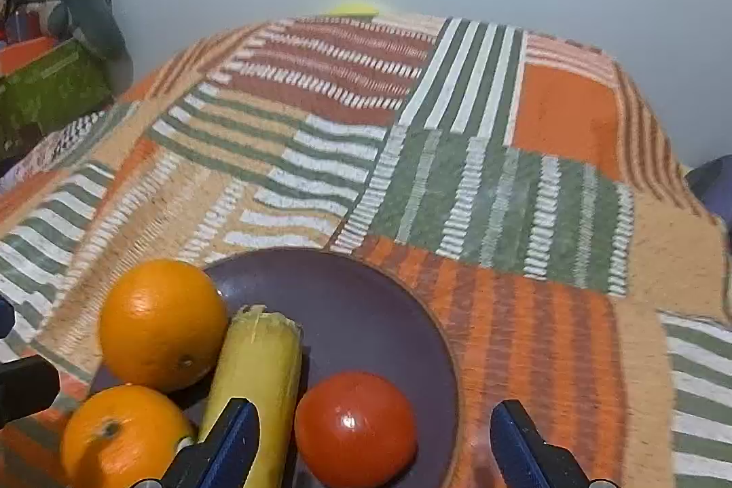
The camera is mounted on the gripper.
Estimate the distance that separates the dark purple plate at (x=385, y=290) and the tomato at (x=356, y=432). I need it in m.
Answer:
Somewhere around 0.088 m.
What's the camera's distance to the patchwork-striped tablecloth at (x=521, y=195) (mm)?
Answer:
Approximately 307 mm.
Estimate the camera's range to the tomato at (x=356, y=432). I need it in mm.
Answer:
That's 148 mm.
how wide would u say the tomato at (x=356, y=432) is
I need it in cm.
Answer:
4.7 cm, roughly.
